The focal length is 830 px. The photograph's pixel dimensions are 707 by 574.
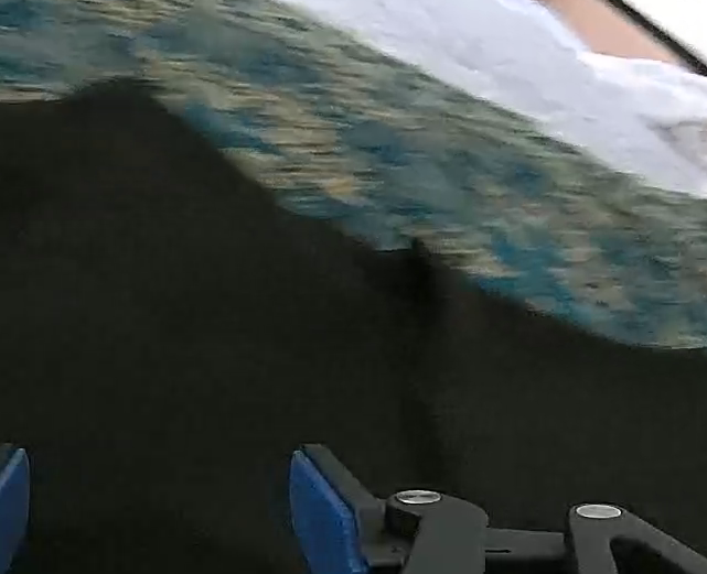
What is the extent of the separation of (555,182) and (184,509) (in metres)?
0.53

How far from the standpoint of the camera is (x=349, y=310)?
30.7cm

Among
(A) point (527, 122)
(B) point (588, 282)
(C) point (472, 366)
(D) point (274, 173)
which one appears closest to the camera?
(C) point (472, 366)

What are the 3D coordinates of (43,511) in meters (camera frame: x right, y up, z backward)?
(-0.067, -0.051, -0.170)

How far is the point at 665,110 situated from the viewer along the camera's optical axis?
1197 mm

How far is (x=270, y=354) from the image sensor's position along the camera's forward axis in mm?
261

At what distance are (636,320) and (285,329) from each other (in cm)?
32.7

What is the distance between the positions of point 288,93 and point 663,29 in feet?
4.12

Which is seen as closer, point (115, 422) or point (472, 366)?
point (115, 422)

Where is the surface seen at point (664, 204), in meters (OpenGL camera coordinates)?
(0.328, 0.082, -0.816)

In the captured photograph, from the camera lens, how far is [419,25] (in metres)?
0.85

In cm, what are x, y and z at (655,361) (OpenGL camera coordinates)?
(17.3, -4.2, -44.5)

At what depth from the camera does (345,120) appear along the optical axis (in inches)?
19.42

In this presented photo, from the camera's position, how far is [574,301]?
1.570 ft

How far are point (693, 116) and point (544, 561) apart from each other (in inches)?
50.13

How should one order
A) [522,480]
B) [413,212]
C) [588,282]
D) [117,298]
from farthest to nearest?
1. [588,282]
2. [413,212]
3. [522,480]
4. [117,298]

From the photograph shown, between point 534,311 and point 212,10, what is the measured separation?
292 mm

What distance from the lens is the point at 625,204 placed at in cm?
73.7

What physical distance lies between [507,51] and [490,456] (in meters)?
0.82

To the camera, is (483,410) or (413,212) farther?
(413,212)

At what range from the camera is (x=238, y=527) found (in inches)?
7.99

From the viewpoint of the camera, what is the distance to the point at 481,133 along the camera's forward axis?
25.56 inches

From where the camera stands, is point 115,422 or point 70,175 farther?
point 70,175
